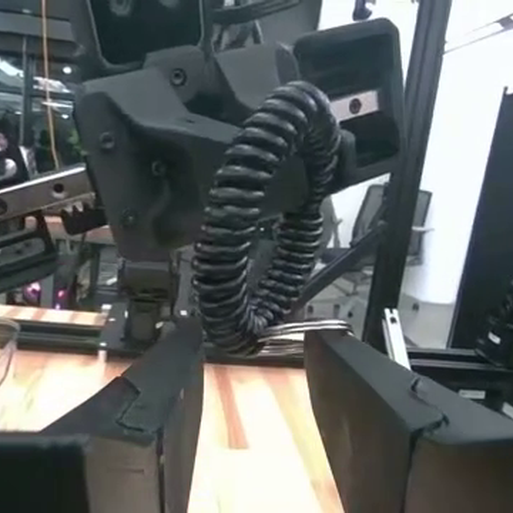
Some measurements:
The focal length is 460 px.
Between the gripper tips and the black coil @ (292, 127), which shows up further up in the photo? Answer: the black coil @ (292, 127)
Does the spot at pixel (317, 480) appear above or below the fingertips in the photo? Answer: below
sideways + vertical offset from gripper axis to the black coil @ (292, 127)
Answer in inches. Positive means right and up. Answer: 0.3, 1.9
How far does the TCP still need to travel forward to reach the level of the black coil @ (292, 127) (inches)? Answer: 0.5
